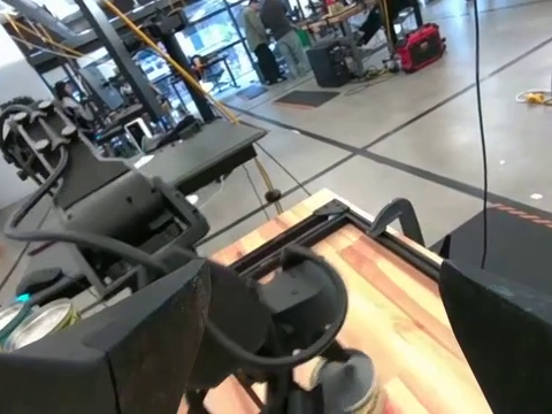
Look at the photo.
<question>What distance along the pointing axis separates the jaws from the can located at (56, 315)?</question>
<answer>~21.8 centimeters</answer>
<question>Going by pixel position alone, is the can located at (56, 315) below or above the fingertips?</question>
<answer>below</answer>
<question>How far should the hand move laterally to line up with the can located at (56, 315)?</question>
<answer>left: 25.2 centimeters</answer>
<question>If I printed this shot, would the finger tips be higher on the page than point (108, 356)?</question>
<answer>yes</answer>
